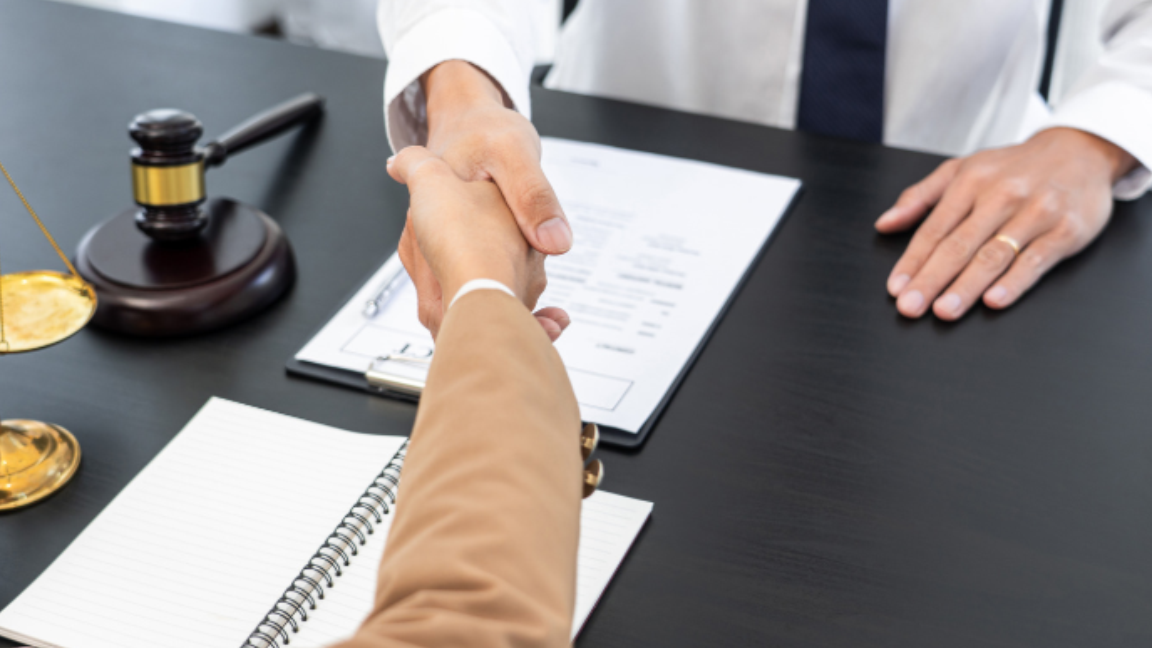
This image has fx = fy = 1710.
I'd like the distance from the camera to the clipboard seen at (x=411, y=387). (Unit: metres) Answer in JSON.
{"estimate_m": 0.845}
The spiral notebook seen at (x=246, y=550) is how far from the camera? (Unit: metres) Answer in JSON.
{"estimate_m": 0.757}
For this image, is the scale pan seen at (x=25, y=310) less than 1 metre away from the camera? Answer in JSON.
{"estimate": true}
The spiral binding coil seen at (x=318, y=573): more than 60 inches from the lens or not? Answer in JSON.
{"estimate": false}
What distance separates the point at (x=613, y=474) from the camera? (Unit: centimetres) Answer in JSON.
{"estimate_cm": 80.0}
